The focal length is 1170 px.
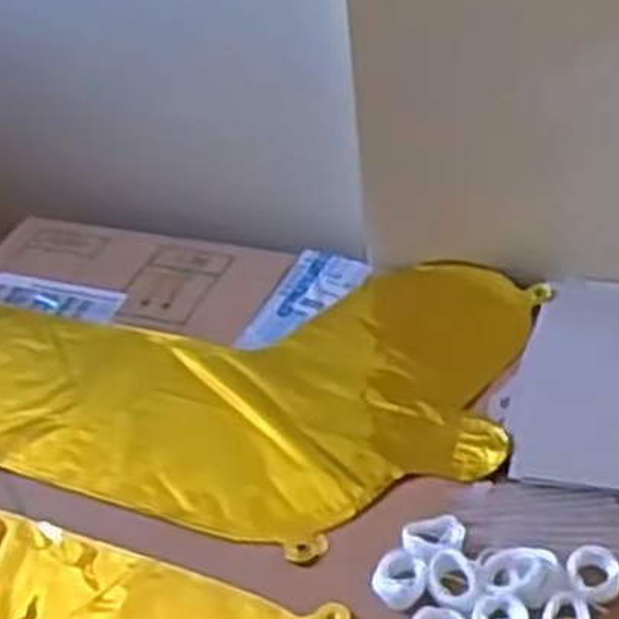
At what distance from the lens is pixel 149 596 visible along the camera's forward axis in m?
0.56

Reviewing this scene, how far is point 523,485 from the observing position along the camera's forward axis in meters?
0.59

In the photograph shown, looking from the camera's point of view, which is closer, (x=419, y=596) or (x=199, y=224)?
(x=419, y=596)

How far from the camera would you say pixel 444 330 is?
70.4 cm

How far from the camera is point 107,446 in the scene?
0.66 metres

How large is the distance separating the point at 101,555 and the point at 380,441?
6.21 inches

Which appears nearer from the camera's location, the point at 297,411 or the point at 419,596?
the point at 419,596

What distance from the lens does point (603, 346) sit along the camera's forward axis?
679mm

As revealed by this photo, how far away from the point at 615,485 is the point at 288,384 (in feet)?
0.63

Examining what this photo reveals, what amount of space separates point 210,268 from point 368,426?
200 mm

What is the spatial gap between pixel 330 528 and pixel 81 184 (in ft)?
2.73

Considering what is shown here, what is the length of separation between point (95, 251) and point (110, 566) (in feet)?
1.01

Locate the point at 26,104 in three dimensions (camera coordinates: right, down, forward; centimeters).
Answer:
(-30.2, -22.0, 125.6)

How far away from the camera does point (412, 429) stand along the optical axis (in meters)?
0.64

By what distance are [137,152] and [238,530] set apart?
33.07 inches

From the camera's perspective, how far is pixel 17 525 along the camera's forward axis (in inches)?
23.95

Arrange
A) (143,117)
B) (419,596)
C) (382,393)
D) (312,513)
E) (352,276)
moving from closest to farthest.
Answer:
(419,596), (312,513), (382,393), (352,276), (143,117)

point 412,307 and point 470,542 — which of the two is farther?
point 412,307

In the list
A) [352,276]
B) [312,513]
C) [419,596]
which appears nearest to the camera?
[419,596]

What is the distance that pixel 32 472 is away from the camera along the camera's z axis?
643mm

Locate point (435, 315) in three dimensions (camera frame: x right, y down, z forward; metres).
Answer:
(0.077, 0.004, 0.715)

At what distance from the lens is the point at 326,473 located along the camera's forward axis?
2.017ft

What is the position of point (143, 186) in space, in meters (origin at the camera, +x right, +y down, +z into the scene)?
(-0.195, -0.145, 1.377)
